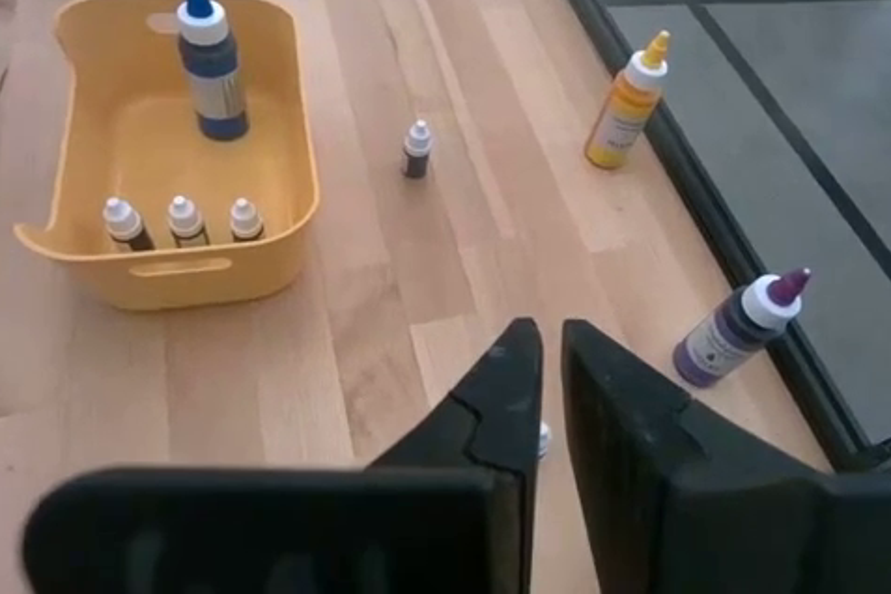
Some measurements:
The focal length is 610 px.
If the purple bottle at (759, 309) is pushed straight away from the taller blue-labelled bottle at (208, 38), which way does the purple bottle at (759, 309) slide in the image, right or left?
Right.
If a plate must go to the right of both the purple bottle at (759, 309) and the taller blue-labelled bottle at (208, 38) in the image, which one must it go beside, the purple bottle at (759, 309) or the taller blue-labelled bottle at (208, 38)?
The purple bottle.
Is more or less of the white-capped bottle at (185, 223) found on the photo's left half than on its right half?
More.
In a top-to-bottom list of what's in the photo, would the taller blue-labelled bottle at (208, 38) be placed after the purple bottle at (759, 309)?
No.
